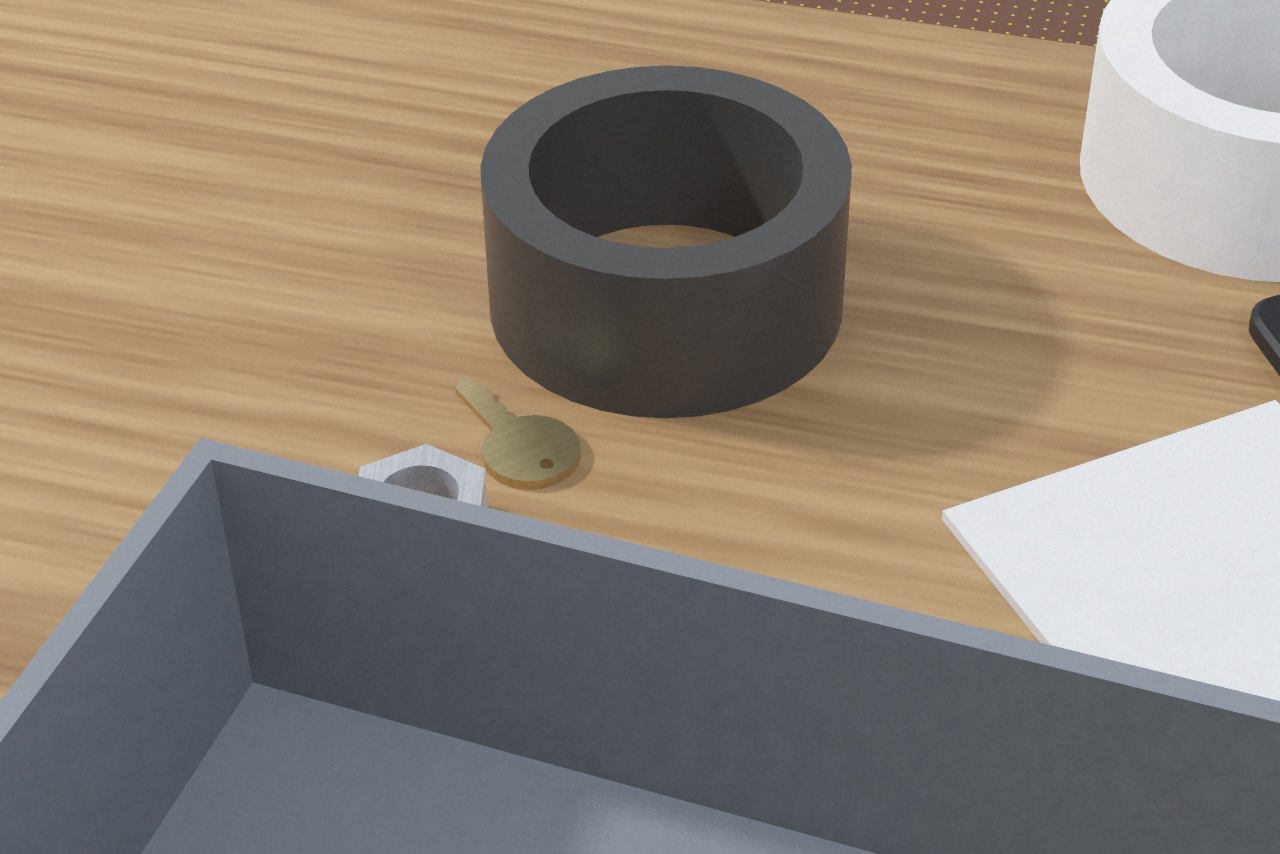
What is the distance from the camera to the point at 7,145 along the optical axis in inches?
27.65

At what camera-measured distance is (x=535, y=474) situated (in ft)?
1.899

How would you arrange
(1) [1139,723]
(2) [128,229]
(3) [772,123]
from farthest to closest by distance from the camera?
(2) [128,229], (3) [772,123], (1) [1139,723]

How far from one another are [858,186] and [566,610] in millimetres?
255

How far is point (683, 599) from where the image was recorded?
45.4 cm

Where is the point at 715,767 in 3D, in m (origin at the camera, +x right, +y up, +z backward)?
(0.017, -0.075, -0.485)

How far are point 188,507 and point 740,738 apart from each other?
12.9cm

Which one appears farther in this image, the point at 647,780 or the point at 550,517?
the point at 550,517

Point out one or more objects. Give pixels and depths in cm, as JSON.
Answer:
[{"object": "tile", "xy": [1149, 553], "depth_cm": 55.5}]

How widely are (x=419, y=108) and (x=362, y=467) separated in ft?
0.633

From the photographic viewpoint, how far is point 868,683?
0.451m

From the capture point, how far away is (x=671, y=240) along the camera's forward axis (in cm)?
66.1

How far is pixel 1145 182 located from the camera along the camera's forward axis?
64.4cm

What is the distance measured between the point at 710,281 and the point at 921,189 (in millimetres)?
134

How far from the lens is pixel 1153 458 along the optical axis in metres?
0.581

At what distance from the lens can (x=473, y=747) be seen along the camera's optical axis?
0.509 meters

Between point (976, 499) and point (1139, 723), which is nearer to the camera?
point (1139, 723)

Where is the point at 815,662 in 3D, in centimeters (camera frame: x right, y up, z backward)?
(3.6, -4.9, -45.2)
